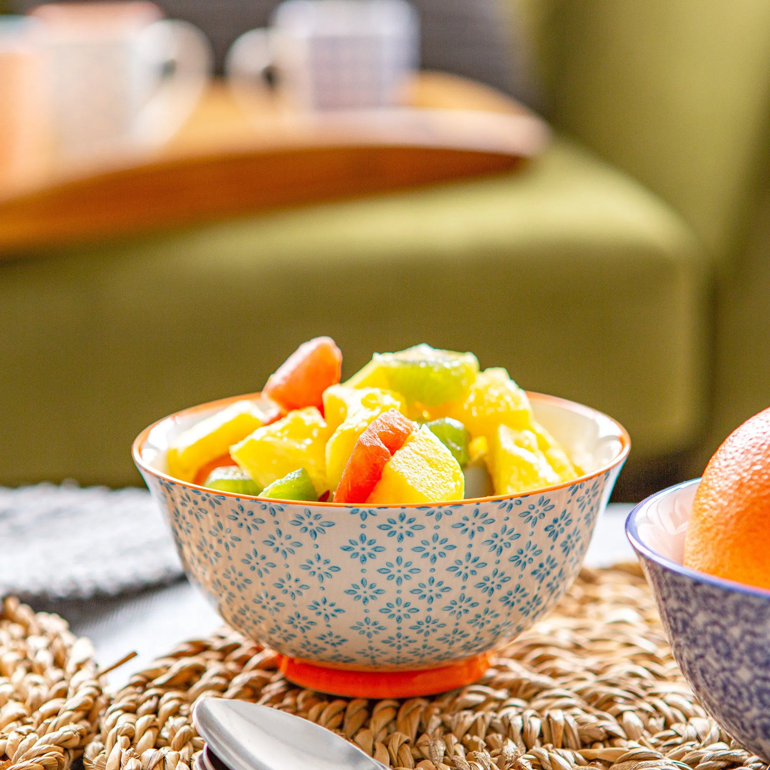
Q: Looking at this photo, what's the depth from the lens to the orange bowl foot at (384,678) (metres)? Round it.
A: 0.47 metres
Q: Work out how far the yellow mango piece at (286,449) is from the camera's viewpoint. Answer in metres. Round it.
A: 0.46 metres
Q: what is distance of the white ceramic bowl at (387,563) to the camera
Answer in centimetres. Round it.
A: 43 centimetres
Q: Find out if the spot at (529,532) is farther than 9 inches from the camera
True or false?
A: True
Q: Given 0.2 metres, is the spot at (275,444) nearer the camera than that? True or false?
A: False
